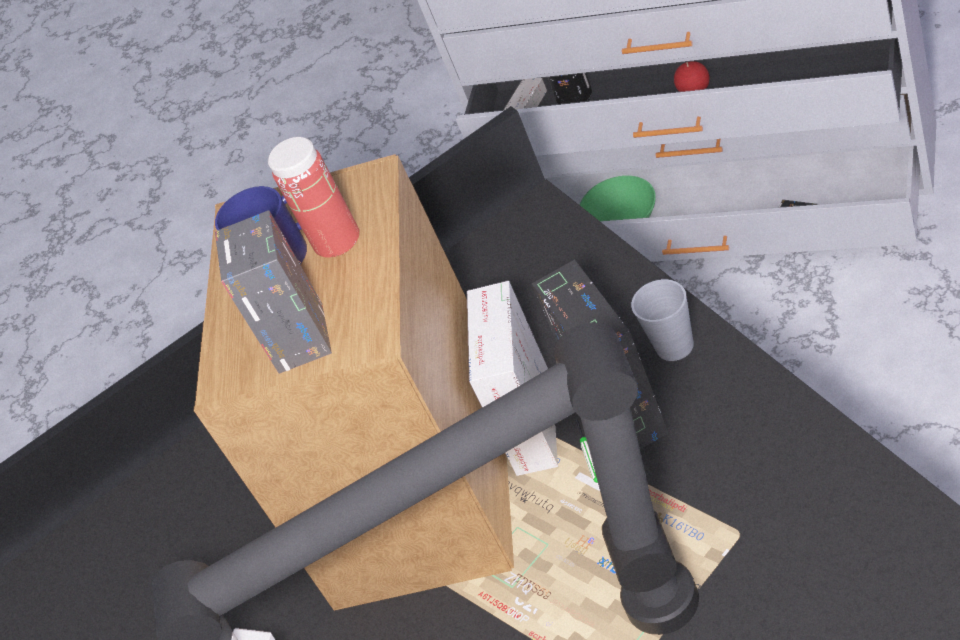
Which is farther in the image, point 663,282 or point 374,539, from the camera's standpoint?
point 663,282

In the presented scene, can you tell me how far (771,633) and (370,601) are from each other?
536 mm

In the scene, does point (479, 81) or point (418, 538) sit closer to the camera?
point (418, 538)

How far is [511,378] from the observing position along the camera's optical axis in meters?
2.101

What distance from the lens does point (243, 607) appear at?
7.368 feet

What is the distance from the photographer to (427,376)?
6.384 ft

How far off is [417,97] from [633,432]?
2.262 metres

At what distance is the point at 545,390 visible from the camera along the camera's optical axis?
172.0 cm

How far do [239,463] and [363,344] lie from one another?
0.227m

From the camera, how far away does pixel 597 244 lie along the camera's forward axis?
2.496 metres

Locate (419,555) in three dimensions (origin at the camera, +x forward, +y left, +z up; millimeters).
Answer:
(2112, 77, -301)

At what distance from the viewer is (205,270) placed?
12.320ft

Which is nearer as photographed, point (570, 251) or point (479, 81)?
point (570, 251)

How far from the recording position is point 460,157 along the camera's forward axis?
256.1 centimetres

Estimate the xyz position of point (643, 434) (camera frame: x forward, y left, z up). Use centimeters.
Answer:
(219.5, -21.7, -15.2)

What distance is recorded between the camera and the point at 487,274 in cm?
252.8

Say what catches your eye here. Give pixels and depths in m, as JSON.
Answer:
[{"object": "box", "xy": [272, 292], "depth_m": 1.803}, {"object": "screwdriver", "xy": [587, 453], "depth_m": 2.220}]

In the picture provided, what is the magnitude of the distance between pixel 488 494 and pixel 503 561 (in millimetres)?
94
